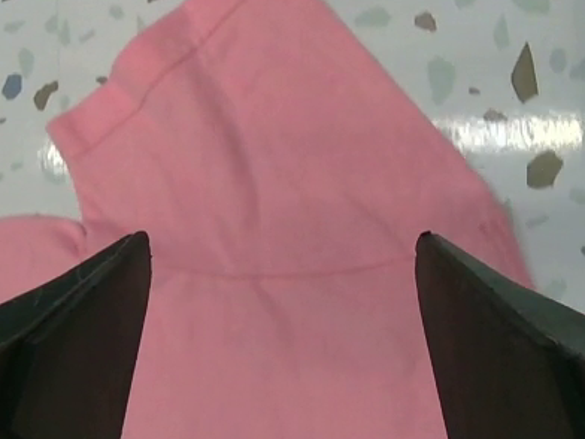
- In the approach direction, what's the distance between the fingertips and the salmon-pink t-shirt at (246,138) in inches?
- 5.0 inches
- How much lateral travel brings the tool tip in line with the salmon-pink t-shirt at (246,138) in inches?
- 0.8 inches to the left
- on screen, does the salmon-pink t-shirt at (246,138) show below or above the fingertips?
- above
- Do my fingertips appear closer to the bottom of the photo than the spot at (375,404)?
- no
